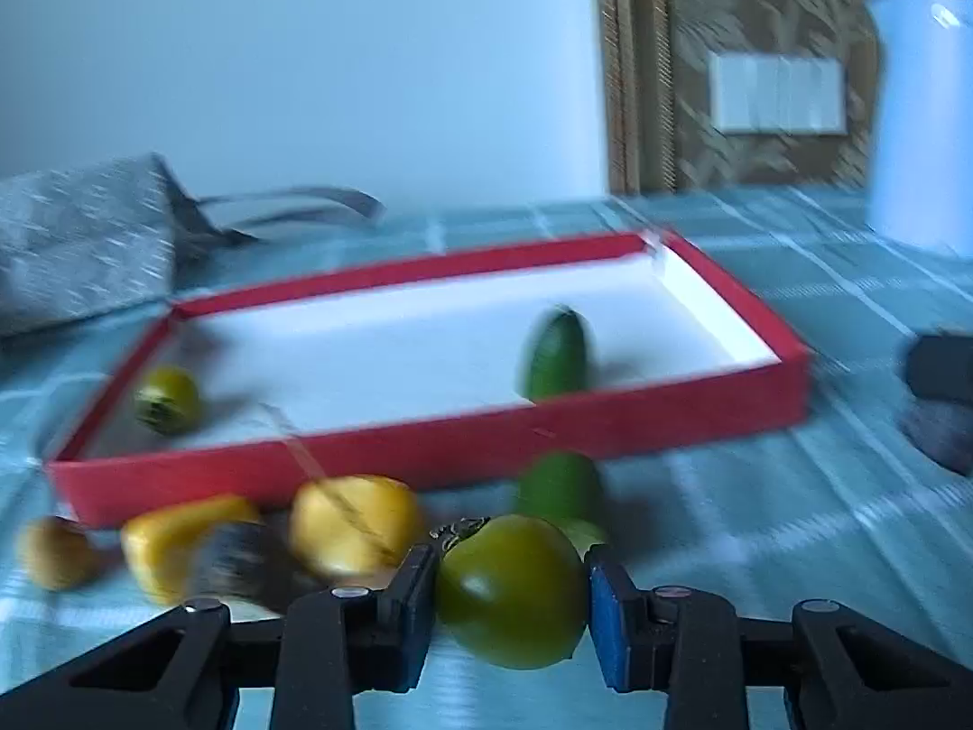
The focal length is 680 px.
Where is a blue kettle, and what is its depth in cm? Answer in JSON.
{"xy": [957, 174], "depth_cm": 43.6}
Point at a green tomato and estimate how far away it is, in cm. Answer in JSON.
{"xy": [510, 586], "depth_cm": 12.9}
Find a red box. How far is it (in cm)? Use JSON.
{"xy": [736, 398], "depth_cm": 25.2}
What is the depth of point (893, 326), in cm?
35.2
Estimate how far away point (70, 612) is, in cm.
20.0
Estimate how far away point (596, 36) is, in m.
0.633
